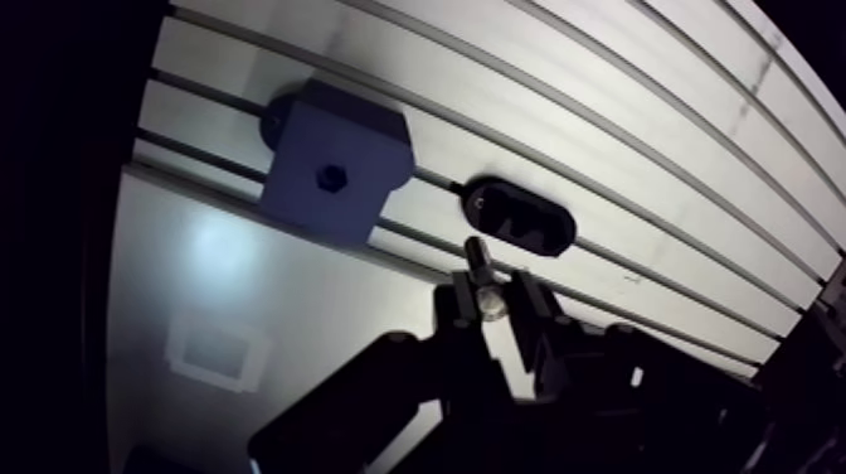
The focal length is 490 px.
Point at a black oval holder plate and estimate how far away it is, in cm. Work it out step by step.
Position in the image: (509, 213)
Edge pixels: (507, 241), (528, 192)
Apparent span = √((528 - 507)² + (241 - 192)²) = 53 px
Actual span ≈ 4.3 cm
Distance = focal length · actual span / apparent span = 490 · 4.3 / 53 = 39.8 cm
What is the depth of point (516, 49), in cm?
32.3
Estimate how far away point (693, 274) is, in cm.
43.6
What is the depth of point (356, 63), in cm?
32.1
